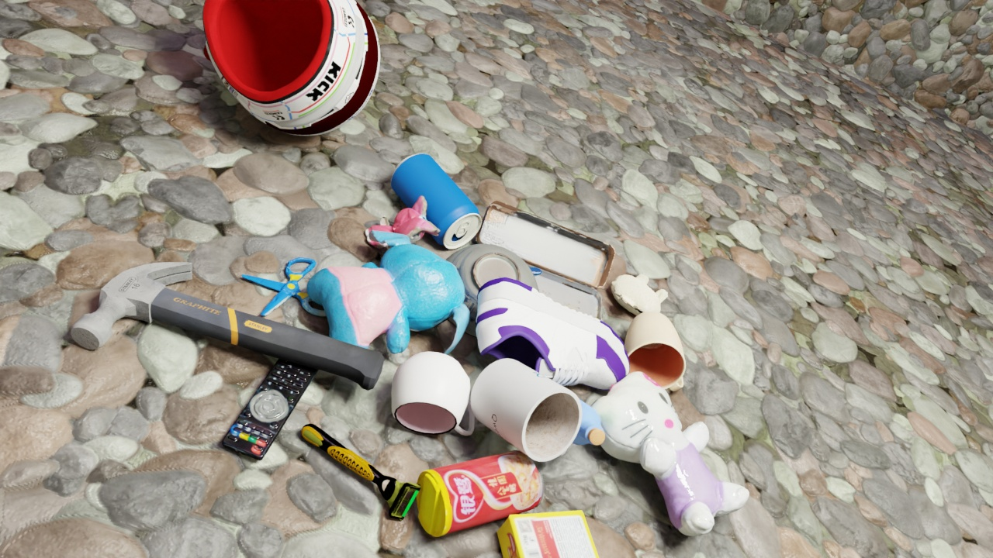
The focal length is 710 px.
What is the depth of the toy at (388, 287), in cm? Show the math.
Opposite edges: (307, 291), (465, 291)
True span: about 20.0 cm
Span in the image = 465 - 307 = 158 px
Distance from the camera = focal length * true span / span in the image = 710 * 20.0 / 158 = 89.9 cm
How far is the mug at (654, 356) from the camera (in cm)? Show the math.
Opposite edges: (661, 313), (661, 387)
True span: about 10.6 cm
Span in the image = 387 - 313 = 74 px
Distance from the camera = focal length * true span / span in the image = 710 * 10.6 / 74 = 101.7 cm
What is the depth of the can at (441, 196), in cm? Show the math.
Opposite edges: (402, 161), (470, 241)
True span: about 16.0 cm
Span in the image = sqrt((470 - 402)^2 + (241 - 161)^2) = 105 px
Distance from the camera = focal length * true span / span in the image = 710 * 16.0 / 105 = 108.2 cm
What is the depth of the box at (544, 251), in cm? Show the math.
Opposite edges: (478, 233), (607, 283)
True span: about 21.1 cm
Span in the image = sqrt((607 - 478)^2 + (283 - 233)^2) = 138 px
Distance from the camera = focal length * true span / span in the image = 710 * 21.1 / 138 = 108.6 cm
